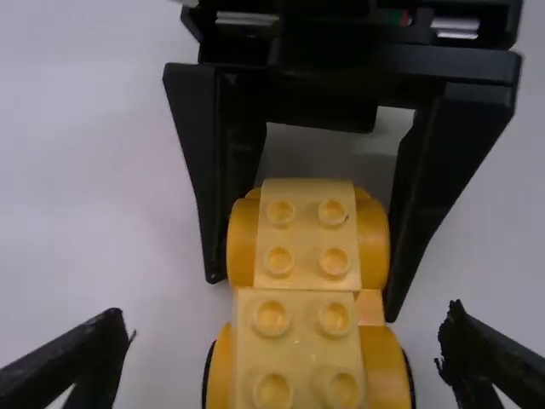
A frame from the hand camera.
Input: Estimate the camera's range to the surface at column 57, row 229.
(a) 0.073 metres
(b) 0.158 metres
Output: (b) 0.158 metres
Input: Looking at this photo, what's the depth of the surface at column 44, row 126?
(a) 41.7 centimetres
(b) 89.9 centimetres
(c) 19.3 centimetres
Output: (c) 19.3 centimetres
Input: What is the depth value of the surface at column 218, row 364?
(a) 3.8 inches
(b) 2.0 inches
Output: (a) 3.8 inches
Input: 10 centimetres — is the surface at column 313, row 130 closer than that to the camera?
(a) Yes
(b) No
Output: (b) No
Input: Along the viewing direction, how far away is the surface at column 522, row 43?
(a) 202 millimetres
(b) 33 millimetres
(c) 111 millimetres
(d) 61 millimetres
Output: (a) 202 millimetres
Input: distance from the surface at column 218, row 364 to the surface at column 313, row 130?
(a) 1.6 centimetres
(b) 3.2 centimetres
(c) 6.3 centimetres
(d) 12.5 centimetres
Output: (d) 12.5 centimetres
